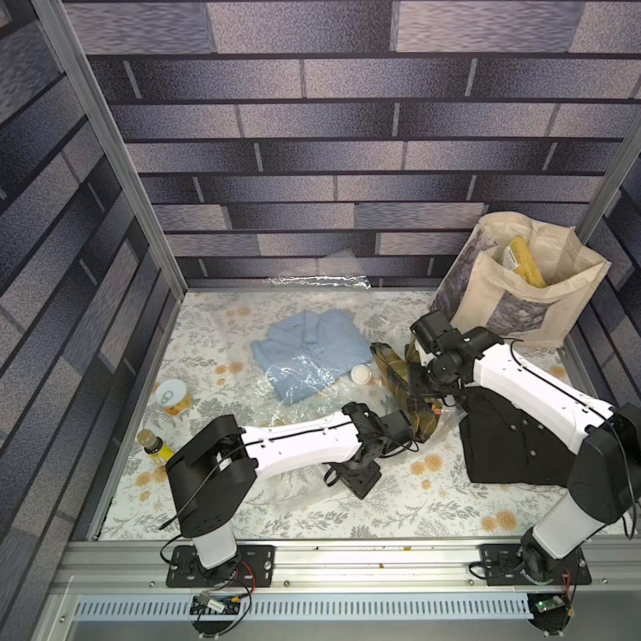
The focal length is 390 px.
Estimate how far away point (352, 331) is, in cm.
109.8
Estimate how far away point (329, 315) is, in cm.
115.3
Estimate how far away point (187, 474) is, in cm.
48.3
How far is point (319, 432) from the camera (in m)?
0.540
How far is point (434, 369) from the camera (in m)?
0.713
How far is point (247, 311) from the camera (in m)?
1.173
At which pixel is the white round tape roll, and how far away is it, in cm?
(170, 393), 93.4 cm
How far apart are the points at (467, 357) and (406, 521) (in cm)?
42.3
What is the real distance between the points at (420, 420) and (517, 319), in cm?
36.0
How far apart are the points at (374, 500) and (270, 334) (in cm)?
52.6
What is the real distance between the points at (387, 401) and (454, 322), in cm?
27.5
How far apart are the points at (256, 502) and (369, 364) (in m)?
0.425
